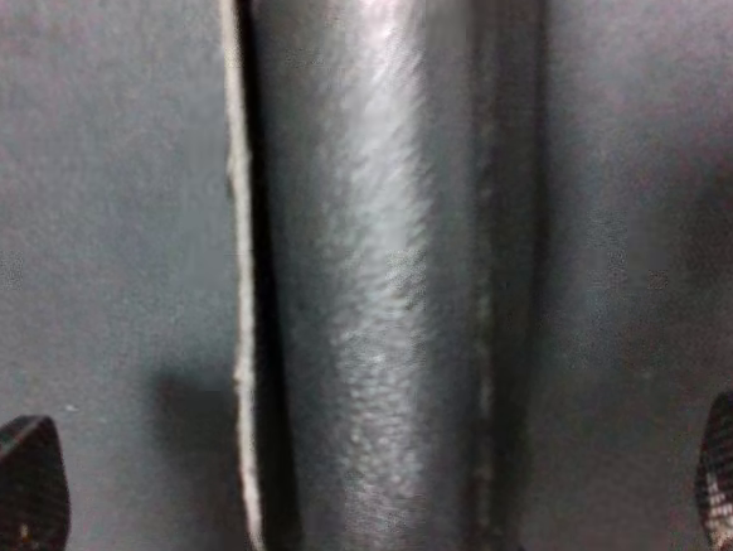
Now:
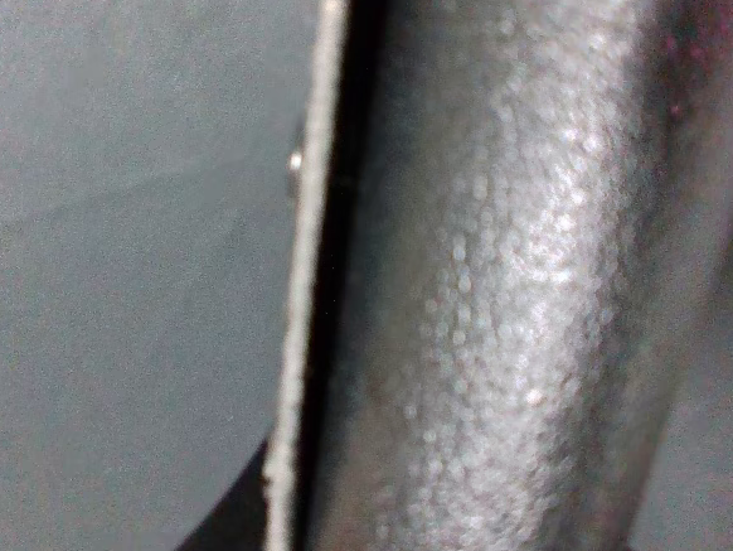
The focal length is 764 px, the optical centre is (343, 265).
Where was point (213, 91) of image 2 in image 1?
out of view
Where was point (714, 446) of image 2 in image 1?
out of view
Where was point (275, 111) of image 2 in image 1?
[106, 297]
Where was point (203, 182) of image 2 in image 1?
out of view
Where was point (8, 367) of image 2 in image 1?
out of view
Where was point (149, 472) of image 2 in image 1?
out of view
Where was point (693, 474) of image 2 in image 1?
out of view
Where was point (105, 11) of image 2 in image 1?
out of view
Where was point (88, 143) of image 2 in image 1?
out of view
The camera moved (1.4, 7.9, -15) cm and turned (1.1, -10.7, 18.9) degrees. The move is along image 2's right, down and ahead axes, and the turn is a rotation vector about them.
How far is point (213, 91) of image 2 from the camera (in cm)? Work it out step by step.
Match in image 1: out of view, so can't triangulate
Depth ≈ 29.9 cm
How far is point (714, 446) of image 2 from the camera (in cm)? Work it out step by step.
Match in image 1: out of view, so can't triangulate
Depth ≈ 33.6 cm
